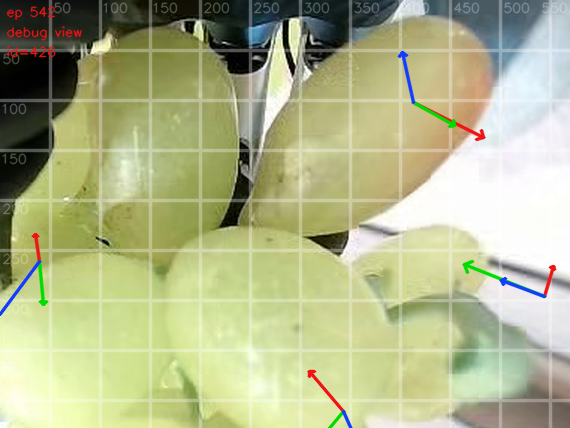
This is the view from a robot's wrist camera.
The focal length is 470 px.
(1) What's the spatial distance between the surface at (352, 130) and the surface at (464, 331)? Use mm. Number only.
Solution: 36
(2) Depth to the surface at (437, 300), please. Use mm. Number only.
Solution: 83
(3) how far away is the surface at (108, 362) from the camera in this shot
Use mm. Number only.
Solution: 59
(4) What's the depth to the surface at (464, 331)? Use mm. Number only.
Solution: 80
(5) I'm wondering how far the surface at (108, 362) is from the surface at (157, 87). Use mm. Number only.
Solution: 45
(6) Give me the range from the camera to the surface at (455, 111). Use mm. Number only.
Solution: 81
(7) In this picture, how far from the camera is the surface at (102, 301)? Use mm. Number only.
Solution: 62
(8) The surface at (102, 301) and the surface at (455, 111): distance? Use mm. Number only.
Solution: 60
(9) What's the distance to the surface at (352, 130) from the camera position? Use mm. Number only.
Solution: 75
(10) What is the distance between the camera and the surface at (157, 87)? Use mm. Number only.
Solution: 78
